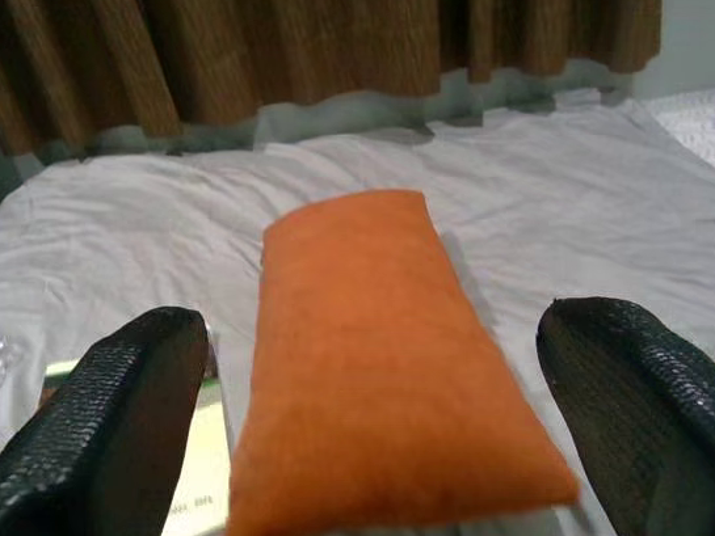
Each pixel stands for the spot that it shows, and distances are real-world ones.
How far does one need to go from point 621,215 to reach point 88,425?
0.82m

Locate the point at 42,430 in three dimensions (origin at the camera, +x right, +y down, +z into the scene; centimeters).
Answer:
(-3.7, 1.9, 6.0)

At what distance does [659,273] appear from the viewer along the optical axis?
643mm

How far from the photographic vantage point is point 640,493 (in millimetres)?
72

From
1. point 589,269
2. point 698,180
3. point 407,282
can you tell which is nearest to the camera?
point 407,282

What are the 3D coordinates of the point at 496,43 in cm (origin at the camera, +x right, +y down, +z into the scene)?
(26.3, -42.5, 102.9)

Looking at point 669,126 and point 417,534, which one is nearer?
point 417,534

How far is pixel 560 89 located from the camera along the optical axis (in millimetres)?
1147

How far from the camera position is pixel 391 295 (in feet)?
1.57

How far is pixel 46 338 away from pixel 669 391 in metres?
0.74

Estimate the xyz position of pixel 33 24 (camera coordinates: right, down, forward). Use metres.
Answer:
(-0.590, -0.444, 0.958)

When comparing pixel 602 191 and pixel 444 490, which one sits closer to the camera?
pixel 444 490

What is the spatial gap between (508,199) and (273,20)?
57.8 centimetres

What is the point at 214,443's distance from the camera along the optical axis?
49.8 cm

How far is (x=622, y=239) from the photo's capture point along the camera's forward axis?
28.24 inches

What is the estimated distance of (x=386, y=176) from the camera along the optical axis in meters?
0.97

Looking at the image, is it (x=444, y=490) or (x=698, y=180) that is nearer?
(x=444, y=490)

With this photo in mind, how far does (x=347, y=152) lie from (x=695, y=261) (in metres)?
0.64

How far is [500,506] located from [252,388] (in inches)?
8.67

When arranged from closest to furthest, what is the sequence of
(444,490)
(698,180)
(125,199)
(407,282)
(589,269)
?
(444,490) → (407,282) → (589,269) → (698,180) → (125,199)

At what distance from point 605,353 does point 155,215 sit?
0.94m

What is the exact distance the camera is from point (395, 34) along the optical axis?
37.48 inches

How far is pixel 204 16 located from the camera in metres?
0.97
